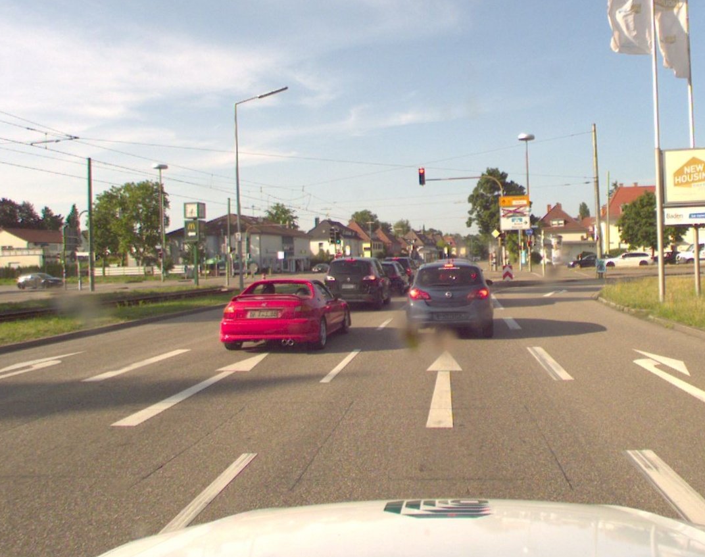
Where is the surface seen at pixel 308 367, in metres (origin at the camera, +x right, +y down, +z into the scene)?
(-0.57, 1.26, 9.32)

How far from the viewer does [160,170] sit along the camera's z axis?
67646mm

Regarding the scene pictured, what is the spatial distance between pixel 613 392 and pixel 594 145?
118 ft

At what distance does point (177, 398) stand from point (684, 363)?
6.76 meters

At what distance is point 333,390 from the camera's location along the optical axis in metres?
7.58

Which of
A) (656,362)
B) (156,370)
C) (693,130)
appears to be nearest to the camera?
(656,362)

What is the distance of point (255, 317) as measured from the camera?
10.9 metres

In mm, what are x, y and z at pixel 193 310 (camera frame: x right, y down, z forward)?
(-4613, 917, 19763)

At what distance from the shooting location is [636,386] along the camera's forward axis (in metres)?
7.16

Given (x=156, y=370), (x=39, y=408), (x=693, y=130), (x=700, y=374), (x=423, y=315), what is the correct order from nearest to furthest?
(x=39, y=408) → (x=700, y=374) → (x=156, y=370) → (x=423, y=315) → (x=693, y=130)

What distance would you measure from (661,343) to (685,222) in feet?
25.3

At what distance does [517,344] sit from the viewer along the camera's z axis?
11.0 meters

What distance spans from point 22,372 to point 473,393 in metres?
6.47

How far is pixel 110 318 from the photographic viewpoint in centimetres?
1660

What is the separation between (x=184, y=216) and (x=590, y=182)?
26234mm

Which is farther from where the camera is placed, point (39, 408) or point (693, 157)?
point (693, 157)

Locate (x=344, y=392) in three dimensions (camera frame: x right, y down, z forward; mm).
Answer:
(-46, 1296, 7483)

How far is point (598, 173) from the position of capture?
39215 millimetres

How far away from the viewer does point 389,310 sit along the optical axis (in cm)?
1942

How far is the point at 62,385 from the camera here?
8428 mm

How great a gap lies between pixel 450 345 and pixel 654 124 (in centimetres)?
1028

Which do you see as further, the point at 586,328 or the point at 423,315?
the point at 586,328
